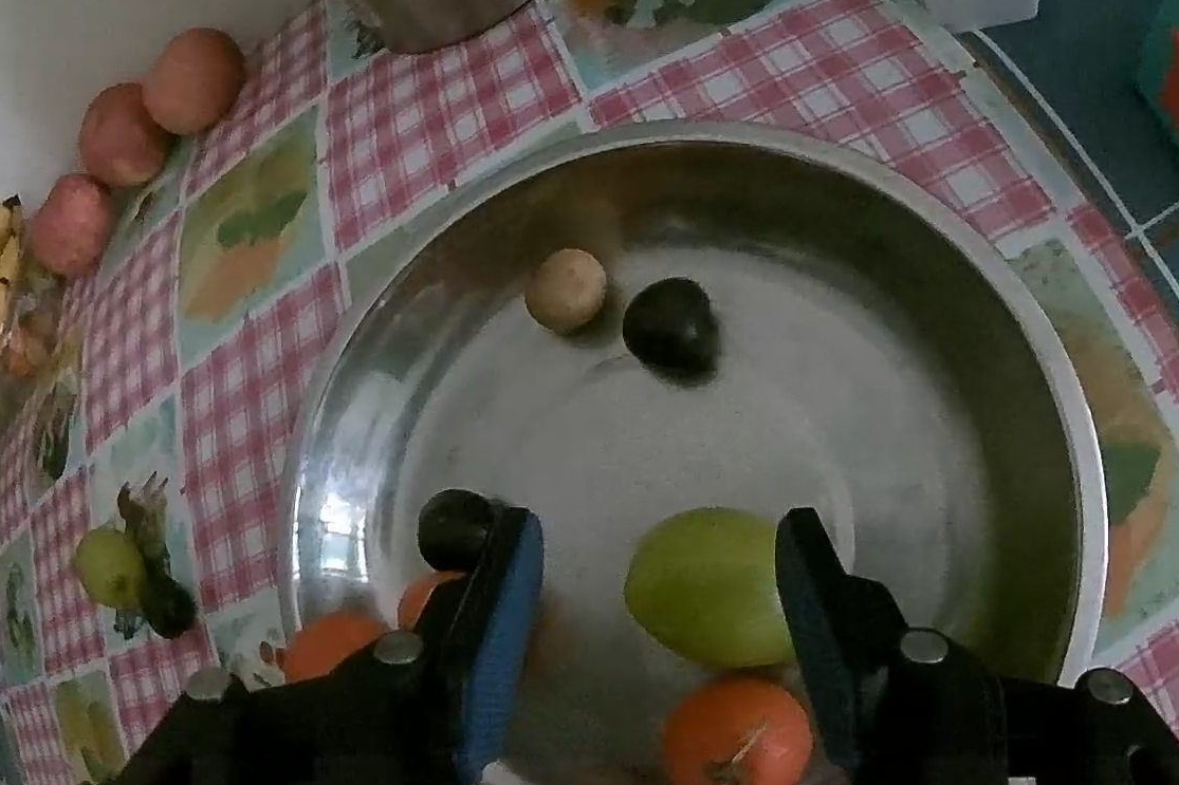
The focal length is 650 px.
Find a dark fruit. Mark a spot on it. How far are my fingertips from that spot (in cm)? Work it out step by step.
Where the fingertips would meet: at (658, 538), depth ≈ 12.9 cm
Dark fruit: at (670, 326), depth ≈ 17.7 cm
Ahead = object depth − fingertip depth = 17.7 − 12.9 = 4.8 cm
Right of the fingertips ≈ 0.4 cm
Down from the fingertips ≈ -4.5 cm
Distance = √(ahead² + right² + down²) = √(4.8² + 0.4² + (-4.5)²) = 6.6 cm
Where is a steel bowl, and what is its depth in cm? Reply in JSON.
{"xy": [895, 384], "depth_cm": 16.7}
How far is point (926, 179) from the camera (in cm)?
18.5
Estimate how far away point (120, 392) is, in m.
0.283
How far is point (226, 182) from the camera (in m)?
0.300
